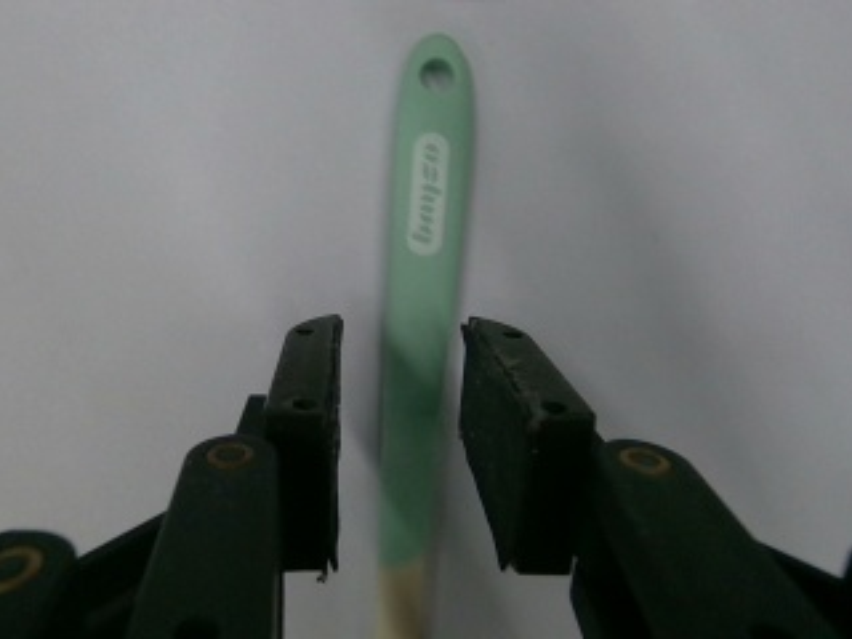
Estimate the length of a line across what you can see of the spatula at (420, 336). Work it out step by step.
Actual size ≈ 1.5 cm
Edge pixels: (382, 335), (452, 338)
Size in pixels = √((452 − 382)² + (338 − 335)²) = 70 px
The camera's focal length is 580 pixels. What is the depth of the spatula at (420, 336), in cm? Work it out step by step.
Distance = focal length × actual size ÷ size in pixels = 580 × 1.5 ÷ 70 = 12.4 cm
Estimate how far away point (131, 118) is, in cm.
12.8
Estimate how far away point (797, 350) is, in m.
0.127
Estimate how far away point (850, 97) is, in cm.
12.6
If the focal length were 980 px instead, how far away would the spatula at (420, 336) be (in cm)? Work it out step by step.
Distance = focal length × actual size ÷ size in pixels = 980 × 1.5 ÷ 70 = 21.0 cm
